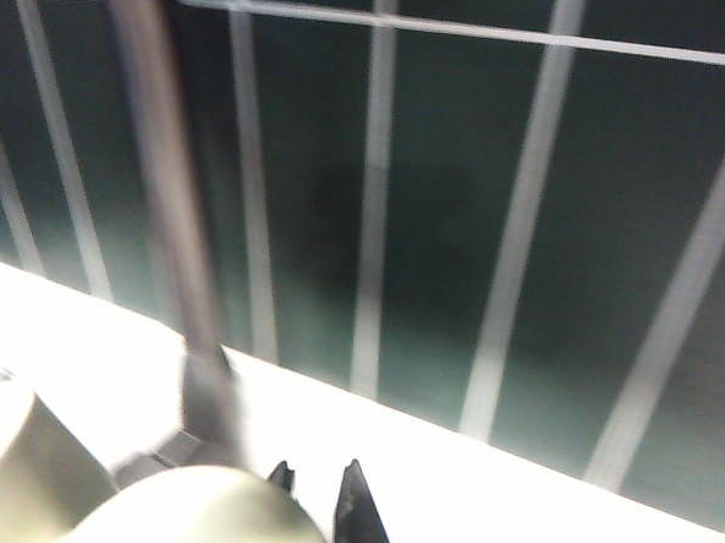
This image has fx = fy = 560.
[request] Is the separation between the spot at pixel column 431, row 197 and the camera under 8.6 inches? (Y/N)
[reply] N
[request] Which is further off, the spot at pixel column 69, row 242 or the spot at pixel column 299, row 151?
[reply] Probably the spot at pixel column 69, row 242.
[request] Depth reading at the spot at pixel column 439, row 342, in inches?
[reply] Around 12.8 inches.
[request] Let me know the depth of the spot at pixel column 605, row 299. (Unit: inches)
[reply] 10.5 inches, roughly.
